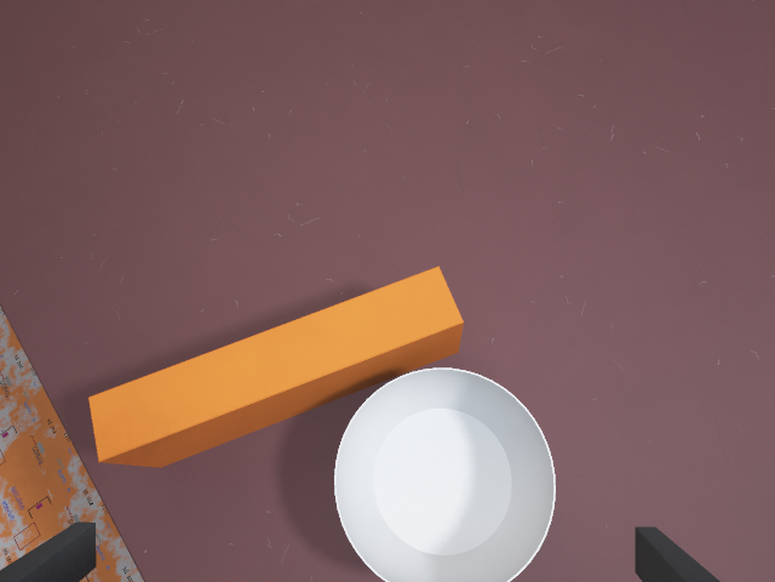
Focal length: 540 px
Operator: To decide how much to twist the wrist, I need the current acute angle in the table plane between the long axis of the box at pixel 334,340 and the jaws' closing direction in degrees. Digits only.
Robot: 21
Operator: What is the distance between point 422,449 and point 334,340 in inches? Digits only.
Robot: 5
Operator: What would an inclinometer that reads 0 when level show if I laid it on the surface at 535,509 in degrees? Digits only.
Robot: 74
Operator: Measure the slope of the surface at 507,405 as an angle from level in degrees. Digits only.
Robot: 77
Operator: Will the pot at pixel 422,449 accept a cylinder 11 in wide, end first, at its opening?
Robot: Nope.
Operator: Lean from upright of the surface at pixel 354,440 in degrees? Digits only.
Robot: 14
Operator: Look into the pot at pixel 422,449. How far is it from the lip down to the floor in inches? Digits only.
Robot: 2
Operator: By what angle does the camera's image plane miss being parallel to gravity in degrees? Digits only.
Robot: 69
